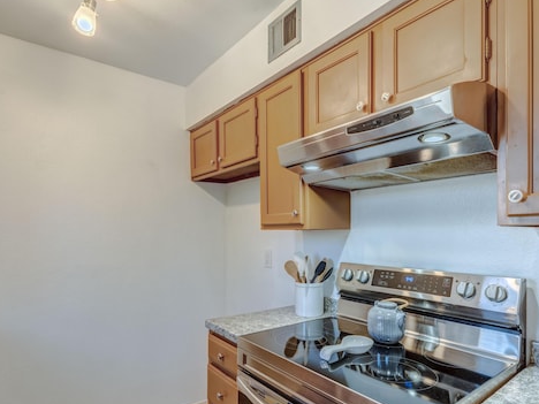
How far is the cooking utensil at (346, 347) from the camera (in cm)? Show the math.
Opposite edges: (319, 354), (373, 341)
Physical size ~ 19.2 cm
Size in the image = sqrt((373 - 319)**2 + (354 - 341)**2) = 56 px
Focal length ~ 350 px
Distance = focal length * physical size / size in the image = 350 * 19.2 / 56 = 120.0 cm
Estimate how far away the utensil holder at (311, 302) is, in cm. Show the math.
Opposite edges: (309, 283), (309, 318)
Physical size ~ 17.6 cm
Size in the image = 318 - 283 = 35 px
Distance = focal length * physical size / size in the image = 350 * 17.6 / 35 = 176.0 cm
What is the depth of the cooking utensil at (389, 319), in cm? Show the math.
Opposite edges: (387, 298), (387, 345)
Physical size ~ 16.9 cm
Size in the image = 345 - 298 = 47 px
Distance = focal length * physical size / size in the image = 350 * 16.9 / 47 = 125.9 cm
